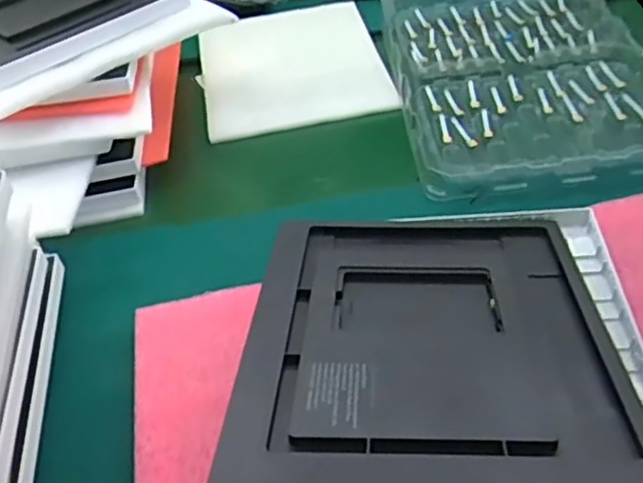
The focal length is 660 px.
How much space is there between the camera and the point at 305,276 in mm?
520

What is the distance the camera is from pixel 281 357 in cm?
43.7

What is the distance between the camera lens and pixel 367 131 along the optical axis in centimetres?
80.9

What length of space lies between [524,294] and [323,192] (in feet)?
0.991

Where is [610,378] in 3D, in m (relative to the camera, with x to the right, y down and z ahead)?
(0.184, 0.087, 0.413)

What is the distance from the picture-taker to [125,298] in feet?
2.102

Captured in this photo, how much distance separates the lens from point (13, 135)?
0.681 m

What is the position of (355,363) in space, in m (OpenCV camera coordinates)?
(0.022, 0.080, 0.428)

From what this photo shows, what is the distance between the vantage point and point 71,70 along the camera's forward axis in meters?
0.683

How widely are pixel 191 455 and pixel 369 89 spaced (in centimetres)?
57.7

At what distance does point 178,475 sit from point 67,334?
0.207 m

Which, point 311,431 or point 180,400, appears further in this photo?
point 180,400

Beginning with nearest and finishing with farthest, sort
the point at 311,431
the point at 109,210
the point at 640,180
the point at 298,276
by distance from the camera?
the point at 311,431 → the point at 298,276 → the point at 640,180 → the point at 109,210

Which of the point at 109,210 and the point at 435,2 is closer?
the point at 109,210

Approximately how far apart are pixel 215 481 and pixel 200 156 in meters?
0.535

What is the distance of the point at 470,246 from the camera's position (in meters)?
0.561

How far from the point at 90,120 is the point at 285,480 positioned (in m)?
0.490

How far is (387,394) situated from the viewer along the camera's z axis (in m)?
0.401

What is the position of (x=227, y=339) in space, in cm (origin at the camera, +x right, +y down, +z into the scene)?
(-7.8, 8.2, 55.1)

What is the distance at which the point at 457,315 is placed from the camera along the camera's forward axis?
0.474m

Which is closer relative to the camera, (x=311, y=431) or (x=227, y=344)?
(x=311, y=431)

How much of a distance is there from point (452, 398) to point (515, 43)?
0.647 m

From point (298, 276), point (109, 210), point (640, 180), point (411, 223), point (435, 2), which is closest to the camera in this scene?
point (298, 276)
